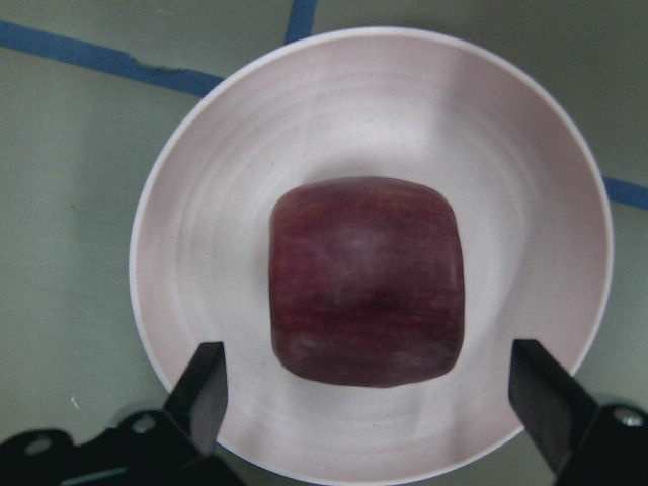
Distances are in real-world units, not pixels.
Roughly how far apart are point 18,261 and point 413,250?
0.18 m

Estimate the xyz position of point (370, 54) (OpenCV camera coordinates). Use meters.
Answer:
(0.014, -0.069, 0.174)

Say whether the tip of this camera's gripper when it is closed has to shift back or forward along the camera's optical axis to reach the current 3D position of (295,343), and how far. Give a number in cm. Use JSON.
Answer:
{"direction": "back", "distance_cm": 1.8}

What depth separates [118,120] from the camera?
0.20m

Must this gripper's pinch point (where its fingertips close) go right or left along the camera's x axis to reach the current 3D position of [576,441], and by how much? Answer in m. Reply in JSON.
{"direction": "right", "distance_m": 0.042}

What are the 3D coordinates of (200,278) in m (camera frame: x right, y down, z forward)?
(-0.057, 0.016, 0.205)

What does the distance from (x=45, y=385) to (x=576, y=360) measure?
9.67 inches

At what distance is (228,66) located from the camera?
0.19m

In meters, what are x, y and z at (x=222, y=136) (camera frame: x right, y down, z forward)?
(-0.042, -0.040, 0.181)

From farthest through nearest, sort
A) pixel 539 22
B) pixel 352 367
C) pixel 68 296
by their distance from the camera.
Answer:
pixel 68 296
pixel 539 22
pixel 352 367

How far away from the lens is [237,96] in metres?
0.17

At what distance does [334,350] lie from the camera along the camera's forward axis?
0.14 meters

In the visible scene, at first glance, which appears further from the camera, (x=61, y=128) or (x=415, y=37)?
(x=61, y=128)

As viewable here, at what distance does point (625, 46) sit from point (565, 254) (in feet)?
0.30

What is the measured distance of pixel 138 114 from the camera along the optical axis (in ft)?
0.64

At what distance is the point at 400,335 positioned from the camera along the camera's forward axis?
13.6 centimetres

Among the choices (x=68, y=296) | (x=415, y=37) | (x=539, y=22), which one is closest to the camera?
(x=415, y=37)

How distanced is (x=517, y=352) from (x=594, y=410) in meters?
0.03

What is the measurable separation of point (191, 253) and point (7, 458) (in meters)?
0.12

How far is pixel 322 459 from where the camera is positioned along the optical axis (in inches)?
8.68

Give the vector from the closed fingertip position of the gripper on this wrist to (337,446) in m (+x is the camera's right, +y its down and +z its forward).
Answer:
(-0.009, 0.059, 0.066)

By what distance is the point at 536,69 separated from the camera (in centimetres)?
19.9

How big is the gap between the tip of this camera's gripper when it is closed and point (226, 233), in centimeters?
8.3

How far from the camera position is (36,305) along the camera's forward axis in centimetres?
21.5

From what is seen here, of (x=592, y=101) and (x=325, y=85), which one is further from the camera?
(x=592, y=101)

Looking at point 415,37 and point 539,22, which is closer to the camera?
point 415,37
